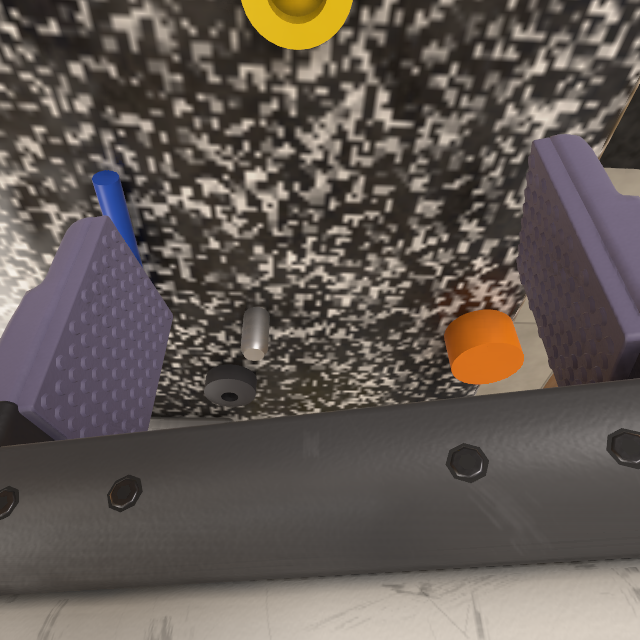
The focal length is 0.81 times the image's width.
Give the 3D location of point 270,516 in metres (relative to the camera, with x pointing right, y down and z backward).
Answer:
(-0.006, 0.023, -0.062)

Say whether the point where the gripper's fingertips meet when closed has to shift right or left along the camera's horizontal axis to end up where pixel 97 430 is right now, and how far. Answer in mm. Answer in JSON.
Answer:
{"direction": "left", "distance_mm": 46}

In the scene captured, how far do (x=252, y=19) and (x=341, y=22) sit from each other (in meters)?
0.03

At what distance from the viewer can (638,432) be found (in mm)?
60

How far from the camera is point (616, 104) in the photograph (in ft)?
0.74

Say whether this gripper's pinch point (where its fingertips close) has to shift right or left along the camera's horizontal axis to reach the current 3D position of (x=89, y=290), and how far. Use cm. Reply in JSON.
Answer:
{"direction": "left", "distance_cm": 5.0}

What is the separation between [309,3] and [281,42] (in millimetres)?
17

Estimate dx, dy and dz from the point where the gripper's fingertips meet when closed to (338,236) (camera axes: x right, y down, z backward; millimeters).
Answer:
(9, -25, -148)

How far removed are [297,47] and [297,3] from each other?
0.01m

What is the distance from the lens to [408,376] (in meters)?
0.38

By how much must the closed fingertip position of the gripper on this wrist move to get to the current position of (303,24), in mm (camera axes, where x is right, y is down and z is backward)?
(-7, -89, -62)

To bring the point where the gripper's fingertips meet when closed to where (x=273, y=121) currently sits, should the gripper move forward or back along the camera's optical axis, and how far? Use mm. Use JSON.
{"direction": "forward", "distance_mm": 98}

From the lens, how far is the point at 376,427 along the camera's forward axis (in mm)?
67

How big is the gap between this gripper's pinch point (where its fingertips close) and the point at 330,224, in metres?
0.14

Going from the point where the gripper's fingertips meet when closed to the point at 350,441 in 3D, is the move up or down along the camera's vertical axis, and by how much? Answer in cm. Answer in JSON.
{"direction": "down", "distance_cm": 3.5}

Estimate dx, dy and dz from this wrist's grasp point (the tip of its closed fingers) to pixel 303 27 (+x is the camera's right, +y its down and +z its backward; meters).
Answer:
(-0.007, -0.088, -0.063)

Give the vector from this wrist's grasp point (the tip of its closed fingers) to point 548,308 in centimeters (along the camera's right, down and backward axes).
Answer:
(4.8, 1.7, 1.8)

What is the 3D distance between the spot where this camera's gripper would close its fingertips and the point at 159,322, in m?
0.05

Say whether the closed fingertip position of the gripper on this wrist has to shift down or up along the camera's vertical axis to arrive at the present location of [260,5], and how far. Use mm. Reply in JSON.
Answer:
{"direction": "up", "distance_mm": 92}

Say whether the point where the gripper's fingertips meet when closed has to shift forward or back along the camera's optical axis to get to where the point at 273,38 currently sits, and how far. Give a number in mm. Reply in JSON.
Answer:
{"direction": "forward", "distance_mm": 66}
